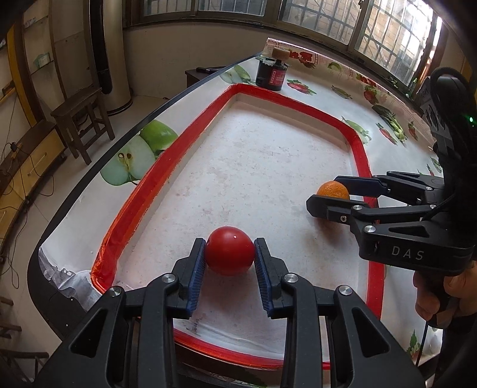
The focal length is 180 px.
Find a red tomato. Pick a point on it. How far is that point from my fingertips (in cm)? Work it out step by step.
Where the fingertips would meet: at (228, 243), depth: about 13.1 cm
Red tomato: at (229, 254), depth: about 10.3 cm
Ahead = object depth - fingertip depth = 10.3 - 13.1 = -2.8 cm
Right of the fingertips: about 0.1 cm
Down from the fingertips: about -0.1 cm
Total distance = sqrt(ahead^2 + right^2 + down^2) = sqrt((-2.8)^2 + 0.1^2 + (-0.1)^2) = 2.8 cm
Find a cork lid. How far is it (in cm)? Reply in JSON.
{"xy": [280, 53], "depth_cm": 25.8}
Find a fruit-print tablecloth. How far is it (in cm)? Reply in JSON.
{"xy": [134, 155], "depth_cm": 15.8}
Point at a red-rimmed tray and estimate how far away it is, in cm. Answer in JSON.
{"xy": [167, 166], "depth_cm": 14.7}
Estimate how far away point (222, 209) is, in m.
0.15
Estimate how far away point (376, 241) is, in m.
0.07
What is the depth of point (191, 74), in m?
0.99
